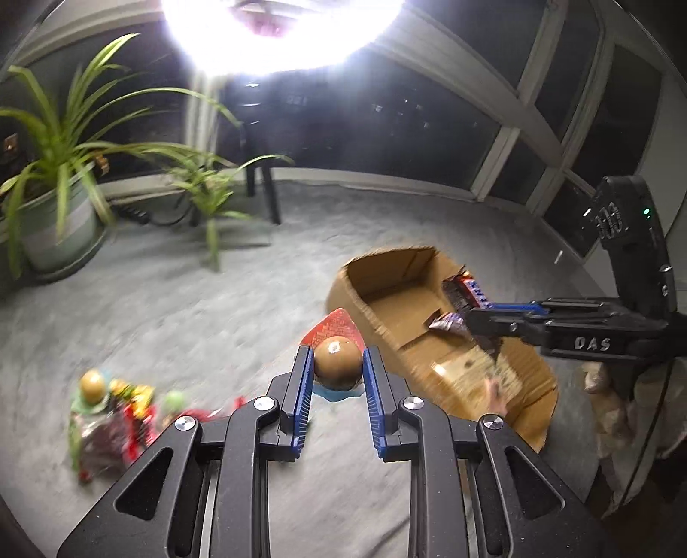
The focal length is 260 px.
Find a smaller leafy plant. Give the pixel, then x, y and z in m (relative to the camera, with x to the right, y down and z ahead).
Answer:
[206,189], at (-0.149, -0.108, 0.257)

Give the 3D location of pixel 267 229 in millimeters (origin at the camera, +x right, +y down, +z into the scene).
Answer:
(-103, -79, 366)

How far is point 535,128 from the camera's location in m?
0.642

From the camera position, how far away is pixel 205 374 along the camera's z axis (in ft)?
0.652

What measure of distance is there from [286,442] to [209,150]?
441 millimetres

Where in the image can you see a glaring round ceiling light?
(279,25)

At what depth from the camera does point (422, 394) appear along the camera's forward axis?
0.182m

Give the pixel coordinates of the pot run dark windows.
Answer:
[365, 128]

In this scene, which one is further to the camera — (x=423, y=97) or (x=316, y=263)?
(x=423, y=97)

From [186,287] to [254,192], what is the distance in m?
0.228

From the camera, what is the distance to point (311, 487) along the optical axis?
158 mm

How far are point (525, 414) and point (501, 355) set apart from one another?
86mm

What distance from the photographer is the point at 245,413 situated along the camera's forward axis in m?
0.073

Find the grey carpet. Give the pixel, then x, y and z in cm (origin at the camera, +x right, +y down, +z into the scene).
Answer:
[193, 309], at (-14.8, 2.5, 24.0)

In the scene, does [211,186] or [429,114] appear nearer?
[211,186]

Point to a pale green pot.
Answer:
[56, 231]

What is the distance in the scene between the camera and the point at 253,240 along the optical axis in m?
0.342

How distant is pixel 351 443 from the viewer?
19.3cm

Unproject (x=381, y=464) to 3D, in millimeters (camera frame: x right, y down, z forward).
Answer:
(36, 152, 184)

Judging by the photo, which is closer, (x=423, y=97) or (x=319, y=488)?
(x=319, y=488)

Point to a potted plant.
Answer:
[56, 180]

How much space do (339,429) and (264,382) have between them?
0.252 ft

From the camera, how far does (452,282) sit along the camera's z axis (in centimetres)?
18.1
